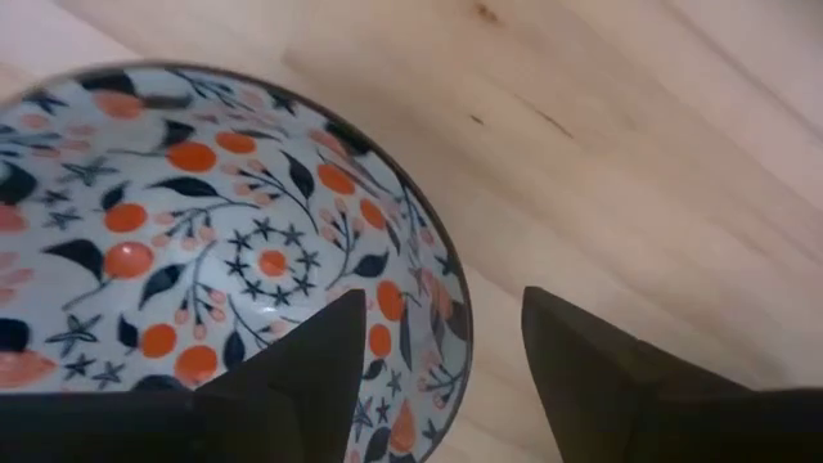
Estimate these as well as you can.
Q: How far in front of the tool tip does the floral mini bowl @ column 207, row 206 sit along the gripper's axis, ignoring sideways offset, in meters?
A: Still 0.027 m.
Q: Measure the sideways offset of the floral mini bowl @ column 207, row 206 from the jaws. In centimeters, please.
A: Approximately 7.2 cm left.
